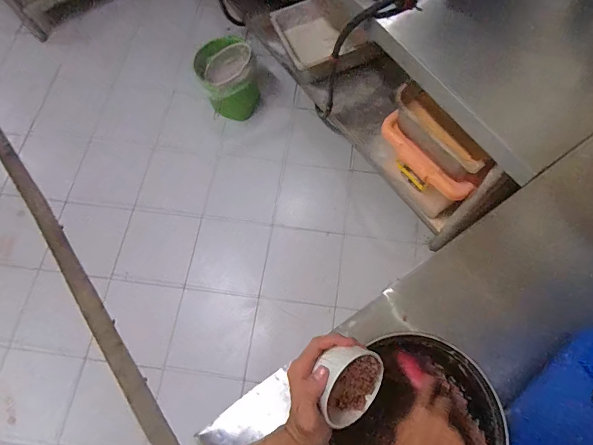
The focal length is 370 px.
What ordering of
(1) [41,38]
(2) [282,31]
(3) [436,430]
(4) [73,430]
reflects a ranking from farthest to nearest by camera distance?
(1) [41,38], (2) [282,31], (4) [73,430], (3) [436,430]

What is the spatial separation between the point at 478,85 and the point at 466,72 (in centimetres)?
5.3

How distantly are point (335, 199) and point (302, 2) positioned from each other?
0.869 m

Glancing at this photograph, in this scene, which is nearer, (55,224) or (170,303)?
(170,303)

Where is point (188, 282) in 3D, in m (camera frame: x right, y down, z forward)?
(-0.427, 0.237, 1.488)

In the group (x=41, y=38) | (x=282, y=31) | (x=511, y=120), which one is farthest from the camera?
(x=41, y=38)

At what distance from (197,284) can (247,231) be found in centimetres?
30.0

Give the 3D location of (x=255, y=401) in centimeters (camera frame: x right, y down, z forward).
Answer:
(-6.6, 29.4, 60.8)

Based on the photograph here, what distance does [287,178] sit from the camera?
171.9 centimetres

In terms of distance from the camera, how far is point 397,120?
45.42 inches

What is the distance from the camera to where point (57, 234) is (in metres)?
1.740

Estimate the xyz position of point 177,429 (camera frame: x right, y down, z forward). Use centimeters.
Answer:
(-43.4, 75.6, 136.9)

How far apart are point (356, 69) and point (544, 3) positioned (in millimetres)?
749

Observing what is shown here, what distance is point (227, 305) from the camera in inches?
58.17

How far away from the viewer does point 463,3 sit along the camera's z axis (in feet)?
3.028

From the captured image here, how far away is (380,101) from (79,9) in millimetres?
1579

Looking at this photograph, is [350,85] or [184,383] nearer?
[184,383]

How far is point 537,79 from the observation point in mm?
975

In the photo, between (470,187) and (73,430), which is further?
(73,430)

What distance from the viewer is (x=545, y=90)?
97.5 centimetres

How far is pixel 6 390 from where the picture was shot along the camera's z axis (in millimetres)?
1396

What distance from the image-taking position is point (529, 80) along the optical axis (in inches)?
38.70

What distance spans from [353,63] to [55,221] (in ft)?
4.892
